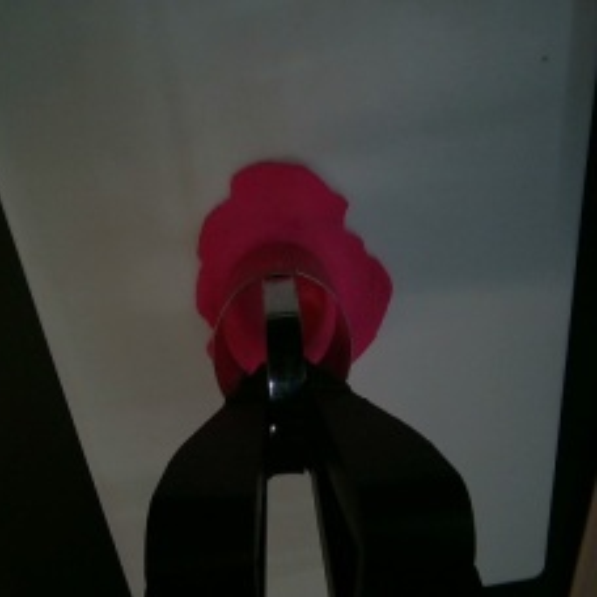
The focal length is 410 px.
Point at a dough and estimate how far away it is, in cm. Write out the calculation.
Location: (320, 250)
Edges: (196, 285), (375, 257)
Size in the image = √((375 - 196)² + (285 - 257)²) = 181 px
Real size ≈ 9.1 cm
Distance = focal length · real size / size in the image = 410 · 9.1 / 181 = 20.6 cm
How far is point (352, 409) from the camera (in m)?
0.102
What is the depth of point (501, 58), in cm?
18.2
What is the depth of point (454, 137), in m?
0.192
